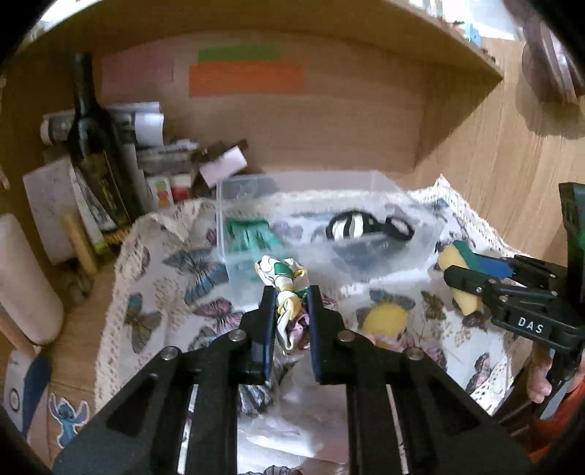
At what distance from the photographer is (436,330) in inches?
7.61

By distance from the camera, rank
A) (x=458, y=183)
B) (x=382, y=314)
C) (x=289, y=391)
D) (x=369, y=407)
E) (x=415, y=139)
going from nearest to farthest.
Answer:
(x=369, y=407) → (x=289, y=391) → (x=382, y=314) → (x=458, y=183) → (x=415, y=139)

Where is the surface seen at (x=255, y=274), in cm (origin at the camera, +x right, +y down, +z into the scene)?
(-3.3, 3.3, 19.5)

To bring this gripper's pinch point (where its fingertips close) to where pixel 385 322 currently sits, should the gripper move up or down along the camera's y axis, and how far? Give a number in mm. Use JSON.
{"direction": "down", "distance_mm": 35}

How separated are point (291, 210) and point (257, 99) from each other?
21.1 cm

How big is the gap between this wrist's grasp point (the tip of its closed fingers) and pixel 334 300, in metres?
0.114

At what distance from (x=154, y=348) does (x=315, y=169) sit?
422mm

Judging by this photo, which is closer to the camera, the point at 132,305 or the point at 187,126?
the point at 132,305

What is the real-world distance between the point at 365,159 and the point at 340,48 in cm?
25.7

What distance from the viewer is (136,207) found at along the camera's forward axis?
9.52 inches

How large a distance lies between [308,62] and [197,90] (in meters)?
0.205

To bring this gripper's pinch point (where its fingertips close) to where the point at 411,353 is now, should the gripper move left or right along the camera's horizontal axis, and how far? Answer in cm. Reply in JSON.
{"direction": "right", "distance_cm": 4.2}

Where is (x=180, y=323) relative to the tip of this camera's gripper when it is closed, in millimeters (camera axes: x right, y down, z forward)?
(-108, 50, 55)

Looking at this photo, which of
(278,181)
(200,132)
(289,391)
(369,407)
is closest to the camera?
(369,407)

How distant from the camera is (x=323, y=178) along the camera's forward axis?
33.2 centimetres

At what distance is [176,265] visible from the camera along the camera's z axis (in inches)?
9.84

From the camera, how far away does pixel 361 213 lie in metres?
0.311

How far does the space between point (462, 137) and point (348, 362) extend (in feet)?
1.664

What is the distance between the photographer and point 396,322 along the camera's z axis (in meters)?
0.161

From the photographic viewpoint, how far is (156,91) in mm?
276

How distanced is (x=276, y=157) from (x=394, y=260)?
0.293 meters

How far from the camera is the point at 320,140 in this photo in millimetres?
422

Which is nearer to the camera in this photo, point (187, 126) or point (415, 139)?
point (187, 126)

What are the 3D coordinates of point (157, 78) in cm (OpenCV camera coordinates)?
(-23.3, -27.2, 26.1)

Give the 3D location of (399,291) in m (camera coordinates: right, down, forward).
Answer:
(0.127, 0.066, 0.241)

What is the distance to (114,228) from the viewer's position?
210 mm

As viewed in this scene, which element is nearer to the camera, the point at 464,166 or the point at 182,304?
the point at 182,304
